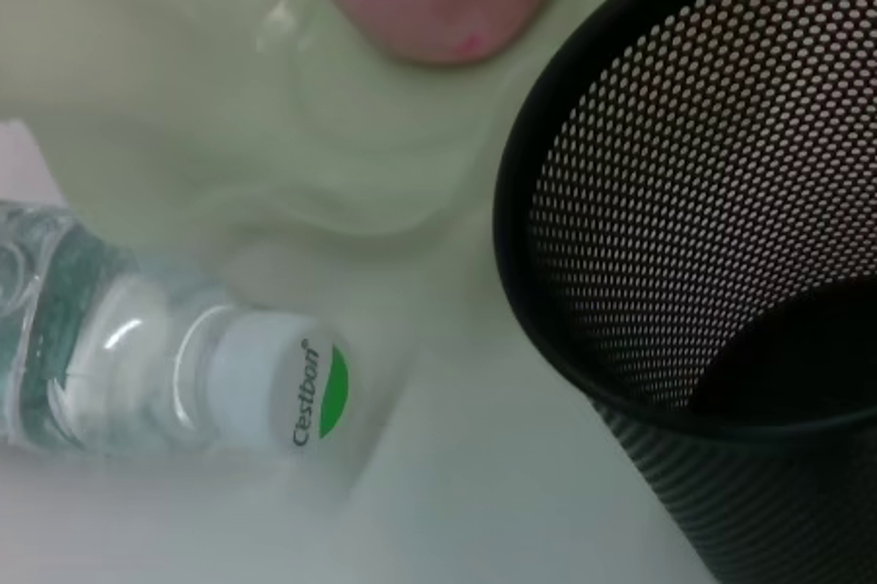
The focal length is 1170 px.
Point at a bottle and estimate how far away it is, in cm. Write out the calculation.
Location: (59, 341)
Edges: (113, 455), (137, 256)
Span in pixels = √((137 − 113)² + (455 − 256)²) = 200 px
Real span ≈ 4.7 cm
Distance from the camera = focal length × real span ÷ span in pixels = 1170 × 4.7 ÷ 200 = 27.5 cm
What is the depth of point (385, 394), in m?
0.295
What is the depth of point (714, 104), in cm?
19.9
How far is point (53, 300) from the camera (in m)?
0.272
